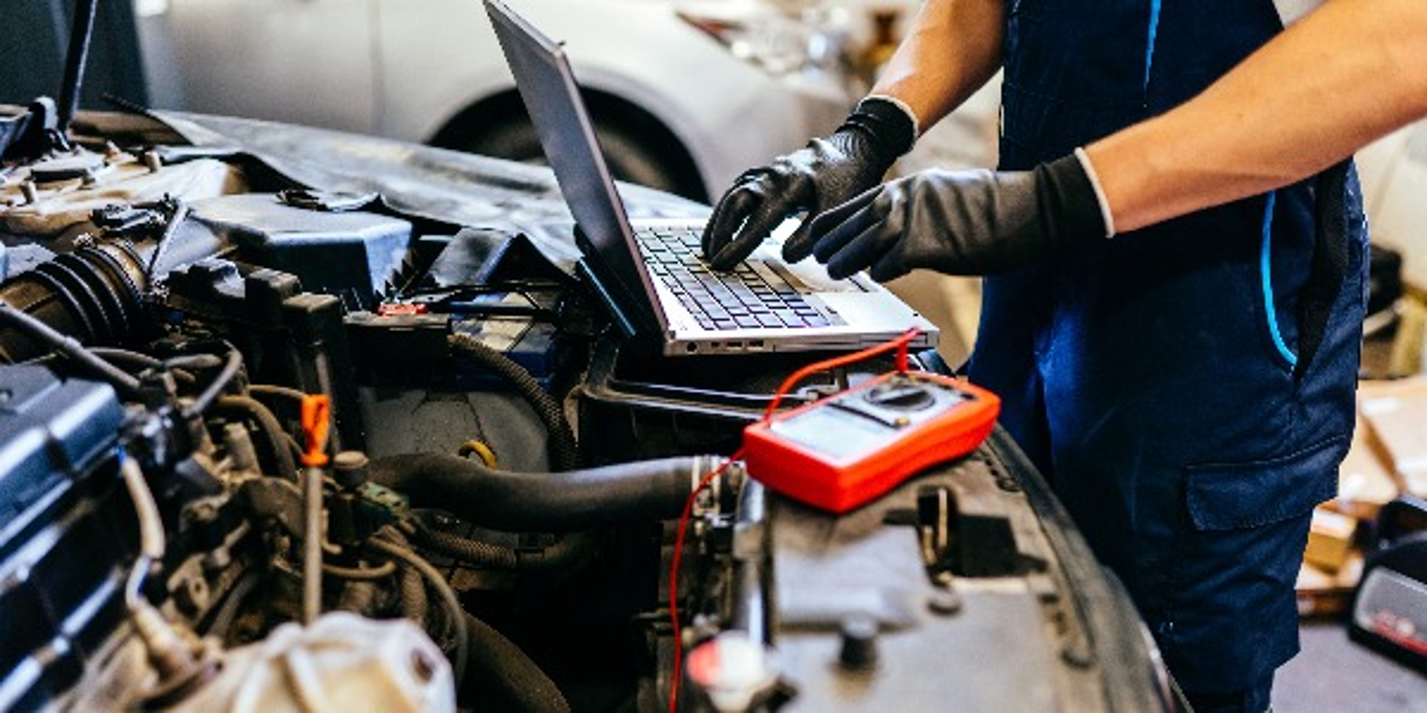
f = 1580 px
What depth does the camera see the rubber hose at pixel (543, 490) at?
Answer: About 112.8 centimeters
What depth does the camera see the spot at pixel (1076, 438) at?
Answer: About 131.8 centimeters
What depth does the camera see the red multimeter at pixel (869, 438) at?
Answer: About 102.5 centimeters
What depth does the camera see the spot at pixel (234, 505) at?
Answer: About 102.7 centimeters
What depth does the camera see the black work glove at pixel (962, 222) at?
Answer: About 121.4 centimeters
